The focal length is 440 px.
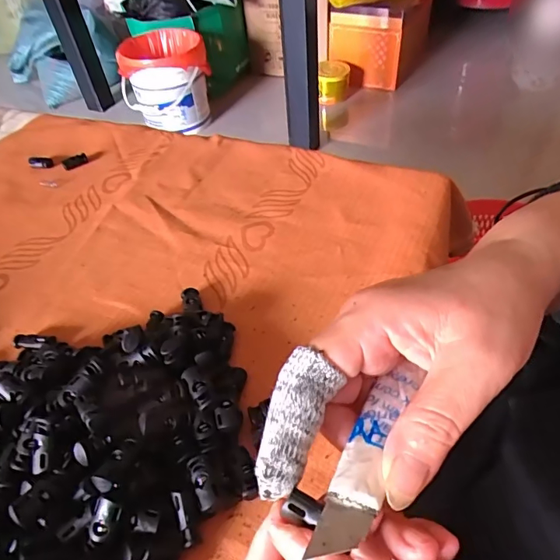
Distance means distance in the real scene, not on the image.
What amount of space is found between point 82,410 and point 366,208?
0.278m

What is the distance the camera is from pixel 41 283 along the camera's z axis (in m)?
0.362

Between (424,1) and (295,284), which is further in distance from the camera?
(424,1)

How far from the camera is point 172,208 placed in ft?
1.381

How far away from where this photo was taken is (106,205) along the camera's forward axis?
0.430 metres

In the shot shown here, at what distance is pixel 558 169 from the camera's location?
1.754 meters

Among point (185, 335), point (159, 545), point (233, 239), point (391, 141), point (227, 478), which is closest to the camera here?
point (159, 545)

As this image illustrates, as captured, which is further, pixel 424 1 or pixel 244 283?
pixel 424 1

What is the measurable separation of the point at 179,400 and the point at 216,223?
189mm

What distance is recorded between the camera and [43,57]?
1641 millimetres

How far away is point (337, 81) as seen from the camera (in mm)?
1561

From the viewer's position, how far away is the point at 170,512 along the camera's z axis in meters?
0.225

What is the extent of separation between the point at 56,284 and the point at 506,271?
330 mm

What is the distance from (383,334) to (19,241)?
366 millimetres

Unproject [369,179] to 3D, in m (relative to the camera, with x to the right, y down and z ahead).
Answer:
(0.085, -0.096, 0.423)

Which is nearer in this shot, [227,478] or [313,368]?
[313,368]

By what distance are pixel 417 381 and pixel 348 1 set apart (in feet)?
5.331

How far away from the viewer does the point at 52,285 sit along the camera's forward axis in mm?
360

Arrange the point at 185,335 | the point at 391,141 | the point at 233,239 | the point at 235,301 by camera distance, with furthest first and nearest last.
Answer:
the point at 391,141 > the point at 233,239 > the point at 235,301 > the point at 185,335

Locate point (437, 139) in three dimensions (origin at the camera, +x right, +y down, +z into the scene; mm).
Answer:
(634, -565, 1781)

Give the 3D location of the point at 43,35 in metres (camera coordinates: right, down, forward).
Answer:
(-0.840, -0.867, 1.569)

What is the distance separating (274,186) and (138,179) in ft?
0.460

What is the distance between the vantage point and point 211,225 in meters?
0.398
